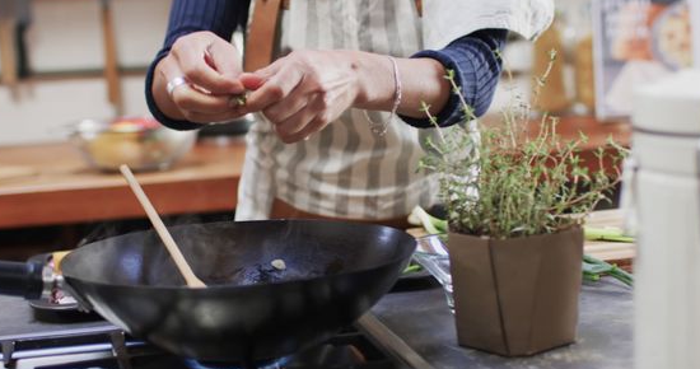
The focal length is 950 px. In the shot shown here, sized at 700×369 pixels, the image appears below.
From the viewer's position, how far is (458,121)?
1.19m

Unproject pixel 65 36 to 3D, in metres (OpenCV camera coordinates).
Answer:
(-0.82, -0.43, 2.72)

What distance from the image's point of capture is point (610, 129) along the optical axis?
246 centimetres

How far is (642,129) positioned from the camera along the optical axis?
0.60 metres

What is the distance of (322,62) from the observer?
3.37 ft

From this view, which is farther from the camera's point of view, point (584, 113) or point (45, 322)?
point (584, 113)

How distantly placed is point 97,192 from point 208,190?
0.76ft

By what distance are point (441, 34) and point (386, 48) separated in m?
0.19

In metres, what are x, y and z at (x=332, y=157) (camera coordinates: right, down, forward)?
(-0.03, -0.04, 1.47)

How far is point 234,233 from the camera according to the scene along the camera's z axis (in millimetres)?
960

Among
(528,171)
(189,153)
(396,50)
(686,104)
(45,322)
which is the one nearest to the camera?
(686,104)

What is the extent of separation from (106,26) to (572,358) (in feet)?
7.14

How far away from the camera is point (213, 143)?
8.47 feet

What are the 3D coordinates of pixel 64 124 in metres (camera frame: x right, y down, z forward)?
(-0.83, -0.18, 2.76)

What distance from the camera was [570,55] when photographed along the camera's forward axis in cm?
283

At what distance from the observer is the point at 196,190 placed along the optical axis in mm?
2044

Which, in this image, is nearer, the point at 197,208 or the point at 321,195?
the point at 321,195

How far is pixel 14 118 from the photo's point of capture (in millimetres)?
2730

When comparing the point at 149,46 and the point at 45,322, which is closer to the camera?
the point at 45,322

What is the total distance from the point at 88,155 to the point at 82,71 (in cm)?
69

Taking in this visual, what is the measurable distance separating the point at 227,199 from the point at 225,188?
2 cm

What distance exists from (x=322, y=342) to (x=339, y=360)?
22 mm

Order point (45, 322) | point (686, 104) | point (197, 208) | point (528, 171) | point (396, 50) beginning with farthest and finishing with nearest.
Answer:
1. point (197, 208)
2. point (396, 50)
3. point (45, 322)
4. point (528, 171)
5. point (686, 104)
